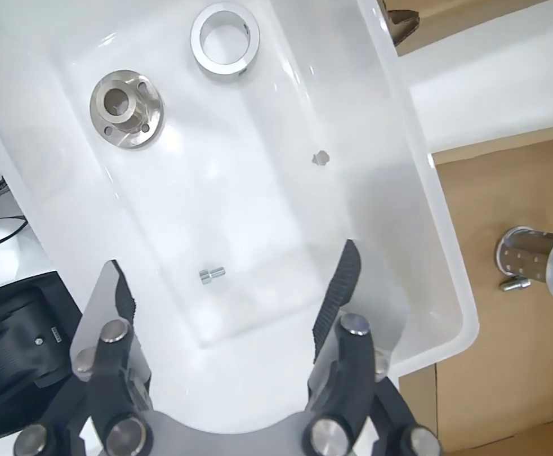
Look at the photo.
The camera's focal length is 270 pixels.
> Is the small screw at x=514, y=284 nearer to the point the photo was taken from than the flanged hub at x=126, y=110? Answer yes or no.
No
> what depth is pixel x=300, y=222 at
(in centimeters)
It's 24.0 centimetres away.
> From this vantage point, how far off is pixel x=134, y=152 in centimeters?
It's roughly 21.7 centimetres from the lens.
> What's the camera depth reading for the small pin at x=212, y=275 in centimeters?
It's 23.7 centimetres away.
